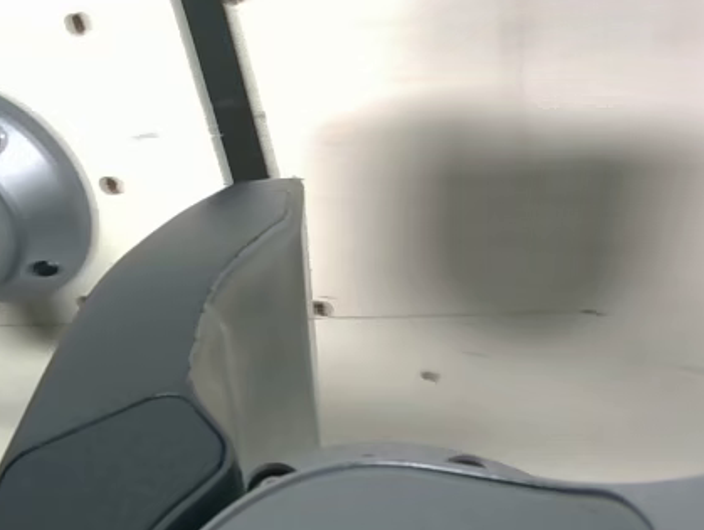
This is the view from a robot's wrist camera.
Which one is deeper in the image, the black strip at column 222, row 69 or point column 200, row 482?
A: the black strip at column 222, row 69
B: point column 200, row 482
A: the black strip at column 222, row 69
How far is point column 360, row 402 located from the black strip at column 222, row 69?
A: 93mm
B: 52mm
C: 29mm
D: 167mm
D: 167mm
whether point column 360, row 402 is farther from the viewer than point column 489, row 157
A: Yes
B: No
A: Yes
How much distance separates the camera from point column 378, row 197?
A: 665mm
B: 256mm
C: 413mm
B: 256mm
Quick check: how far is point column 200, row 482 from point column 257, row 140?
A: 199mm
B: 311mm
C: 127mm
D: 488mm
A: 199mm
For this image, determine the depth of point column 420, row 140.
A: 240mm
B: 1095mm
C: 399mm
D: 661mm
A: 240mm
